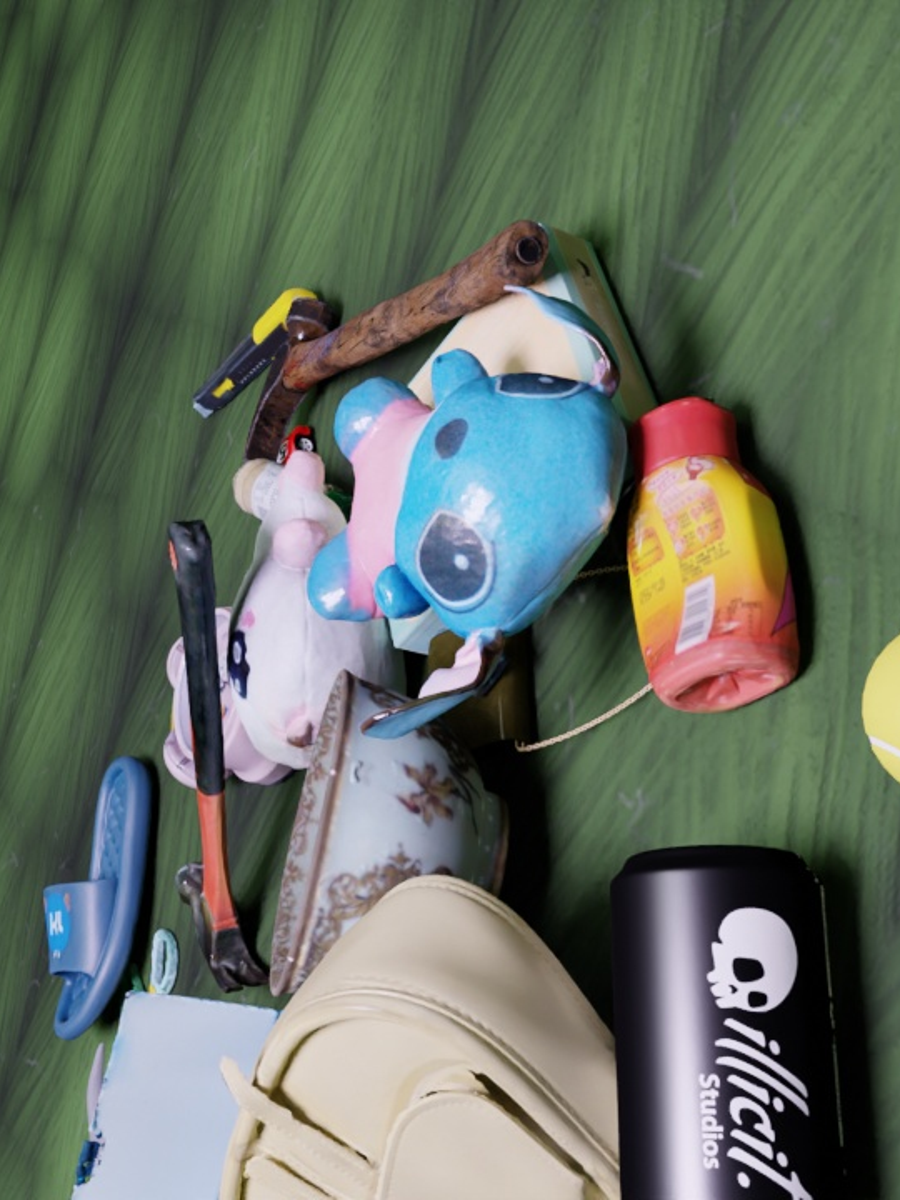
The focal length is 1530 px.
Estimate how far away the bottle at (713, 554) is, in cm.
65.9
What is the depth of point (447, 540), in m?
0.670
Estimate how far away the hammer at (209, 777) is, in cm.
89.7
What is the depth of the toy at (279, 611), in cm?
87.5
